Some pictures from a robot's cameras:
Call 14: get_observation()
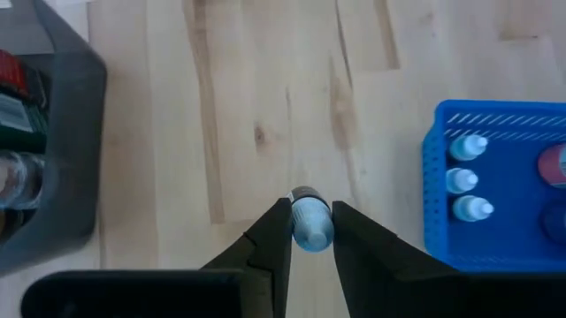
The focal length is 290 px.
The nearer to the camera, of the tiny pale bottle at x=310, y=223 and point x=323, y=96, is the tiny pale bottle at x=310, y=223.
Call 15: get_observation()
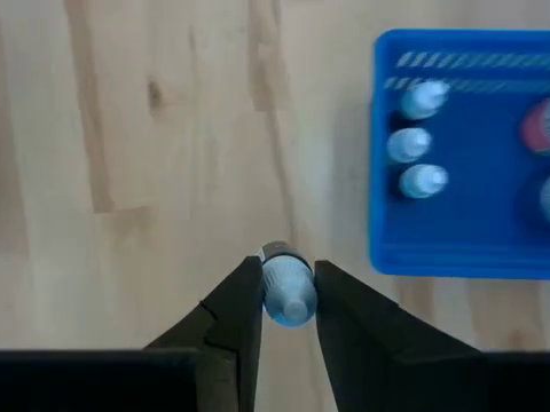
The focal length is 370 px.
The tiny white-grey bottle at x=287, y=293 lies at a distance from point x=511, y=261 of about 15 centimeters.
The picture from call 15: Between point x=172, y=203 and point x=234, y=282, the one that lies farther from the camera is point x=172, y=203.
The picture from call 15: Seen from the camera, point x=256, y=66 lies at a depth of 23 centimeters.
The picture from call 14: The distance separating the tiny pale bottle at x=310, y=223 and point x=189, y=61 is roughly 22 centimeters.
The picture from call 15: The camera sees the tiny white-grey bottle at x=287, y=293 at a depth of 9 centimeters.
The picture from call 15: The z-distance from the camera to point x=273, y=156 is 23 centimeters.
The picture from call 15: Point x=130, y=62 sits 23 centimeters from the camera.
